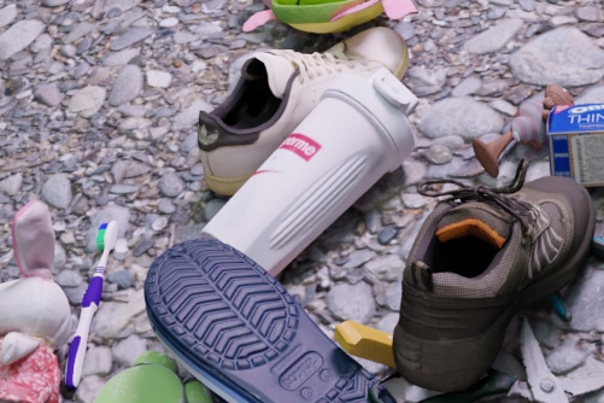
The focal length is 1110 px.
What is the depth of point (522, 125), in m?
0.96
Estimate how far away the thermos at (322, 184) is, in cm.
97.0
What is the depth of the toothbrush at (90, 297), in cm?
99.3
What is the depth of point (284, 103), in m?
0.99
